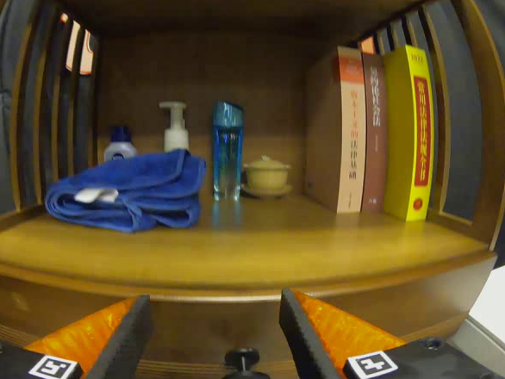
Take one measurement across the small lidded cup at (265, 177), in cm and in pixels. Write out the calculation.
Physical size ≈ 7.8 cm
Edge pixels: (243, 177), (288, 177)
Size in pixels = 288 − 243 = 45 px
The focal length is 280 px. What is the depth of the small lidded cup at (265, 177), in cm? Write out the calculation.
Distance = focal length × physical size ÷ size in pixels = 280 × 7.8 ÷ 45 = 48.5 cm
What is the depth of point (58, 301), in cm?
18.0
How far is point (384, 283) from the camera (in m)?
0.18
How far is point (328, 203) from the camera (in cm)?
41.9
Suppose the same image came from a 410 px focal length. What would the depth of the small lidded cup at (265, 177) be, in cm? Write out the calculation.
Distance = focal length × physical size ÷ size in pixels = 410 × 7.8 ÷ 45 = 71.1 cm
